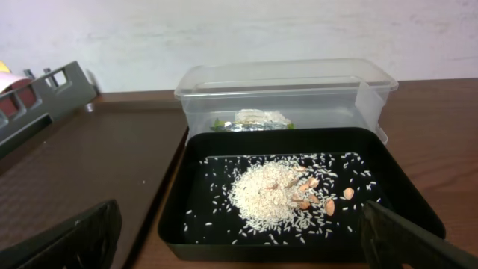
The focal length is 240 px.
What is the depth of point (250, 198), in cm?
31.0
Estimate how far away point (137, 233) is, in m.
0.276
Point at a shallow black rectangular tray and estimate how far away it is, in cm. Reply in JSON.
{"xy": [337, 249], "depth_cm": 21.7}
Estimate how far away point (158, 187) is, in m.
0.333
